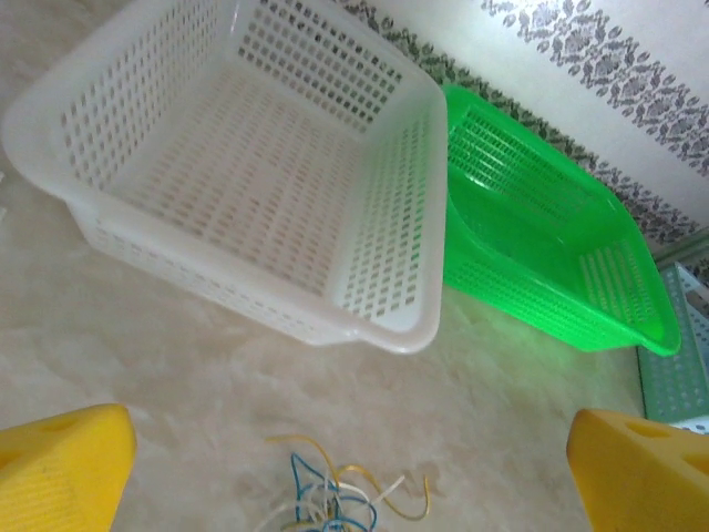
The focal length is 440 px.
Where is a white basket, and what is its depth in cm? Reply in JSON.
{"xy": [247, 150], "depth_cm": 41.6}
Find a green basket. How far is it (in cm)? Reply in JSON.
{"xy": [545, 246], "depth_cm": 64.0}
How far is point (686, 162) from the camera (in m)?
0.677
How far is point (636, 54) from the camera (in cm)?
53.8
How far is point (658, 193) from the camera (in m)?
0.732
